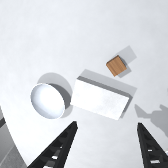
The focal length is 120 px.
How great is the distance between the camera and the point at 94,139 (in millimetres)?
486

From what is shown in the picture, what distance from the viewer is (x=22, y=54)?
42.7 cm

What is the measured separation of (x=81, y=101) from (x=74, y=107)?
0.242 feet

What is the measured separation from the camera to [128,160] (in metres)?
0.497

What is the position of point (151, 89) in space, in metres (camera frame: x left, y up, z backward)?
(-0.220, -0.015, -0.356)

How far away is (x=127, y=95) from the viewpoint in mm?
359

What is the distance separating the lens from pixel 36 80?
450 millimetres

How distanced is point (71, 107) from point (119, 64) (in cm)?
24.1

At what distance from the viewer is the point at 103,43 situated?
1.142 ft

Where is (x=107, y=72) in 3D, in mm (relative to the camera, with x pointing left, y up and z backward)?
(-74, 37, -375)

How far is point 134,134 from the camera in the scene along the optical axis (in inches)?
17.00

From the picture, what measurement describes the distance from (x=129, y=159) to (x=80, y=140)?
0.868 feet

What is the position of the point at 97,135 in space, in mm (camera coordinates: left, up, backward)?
(-51, -213, -474)

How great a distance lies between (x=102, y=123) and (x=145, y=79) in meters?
0.232

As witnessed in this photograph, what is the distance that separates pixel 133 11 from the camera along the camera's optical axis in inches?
11.55

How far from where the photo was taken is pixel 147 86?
356 mm
